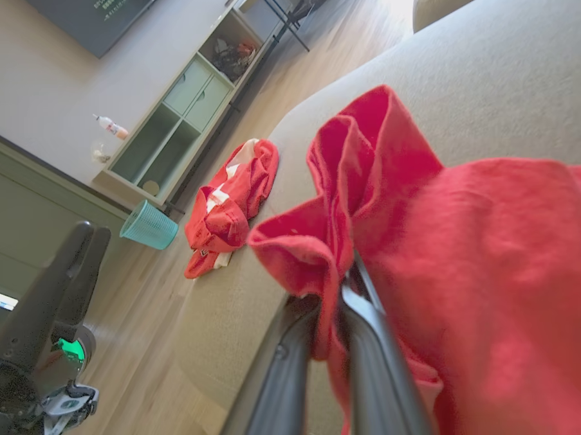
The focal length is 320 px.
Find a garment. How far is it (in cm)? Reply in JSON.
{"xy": [230, 199], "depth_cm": 42.0}
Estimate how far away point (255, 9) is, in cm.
241.8
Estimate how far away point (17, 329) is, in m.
0.171
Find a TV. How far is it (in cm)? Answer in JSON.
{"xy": [92, 2], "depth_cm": 194.6}
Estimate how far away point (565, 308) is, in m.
0.122
